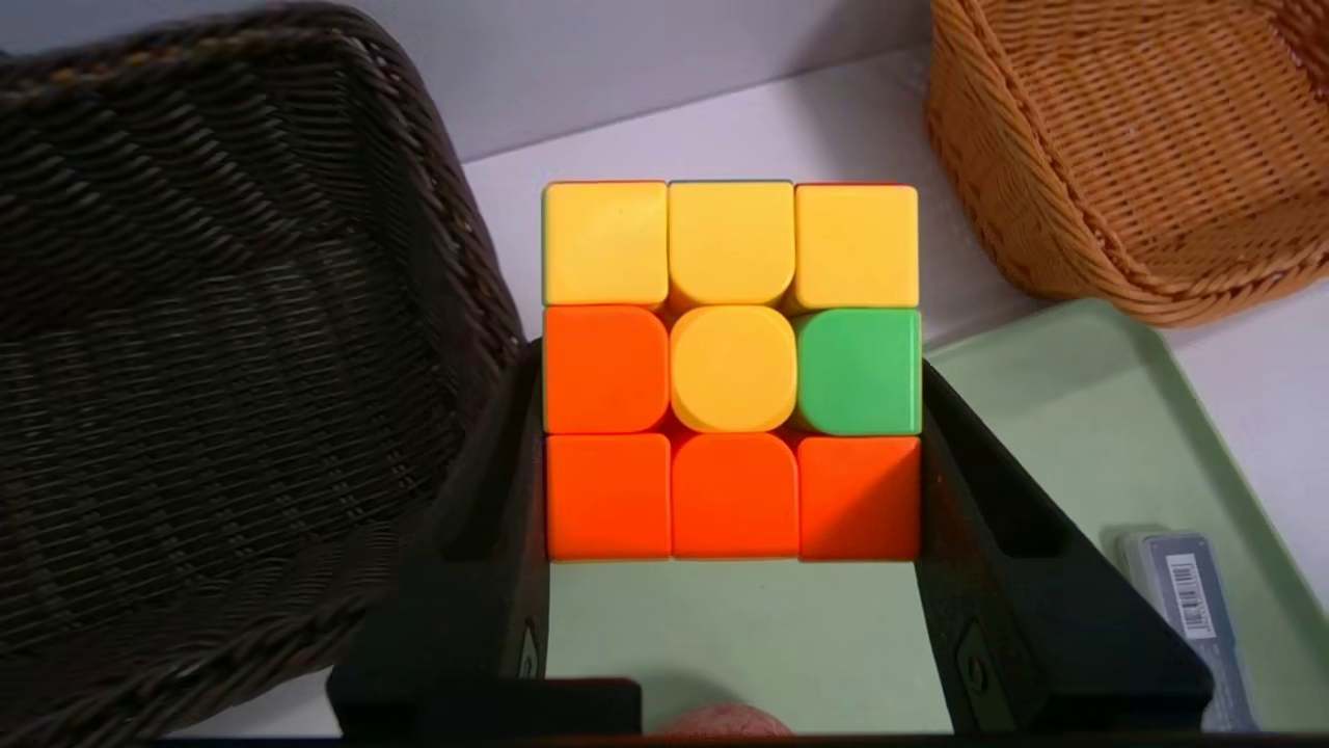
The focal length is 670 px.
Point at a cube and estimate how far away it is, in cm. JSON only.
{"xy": [606, 216], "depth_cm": 10.6}
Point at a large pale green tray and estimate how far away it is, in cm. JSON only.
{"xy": [786, 635], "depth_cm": 27.9}
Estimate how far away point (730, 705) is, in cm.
26.3
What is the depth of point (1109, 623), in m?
0.073
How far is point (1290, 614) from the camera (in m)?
0.299
